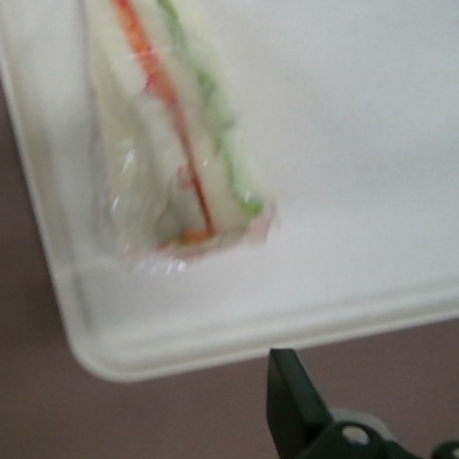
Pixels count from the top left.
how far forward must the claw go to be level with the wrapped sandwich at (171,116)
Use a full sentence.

The fingertips would draw even with the wrapped sandwich at (171,116) after a forward move of 12.3 centimeters.

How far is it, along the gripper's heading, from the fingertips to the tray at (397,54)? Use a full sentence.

The axial distance from the jaws to the tray at (397,54) is 14.0 centimeters.

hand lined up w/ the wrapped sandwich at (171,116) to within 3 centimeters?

No.

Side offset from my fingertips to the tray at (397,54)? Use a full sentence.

The lateral move that lines the hand up with the tray at (397,54) is 14.4 centimeters right.

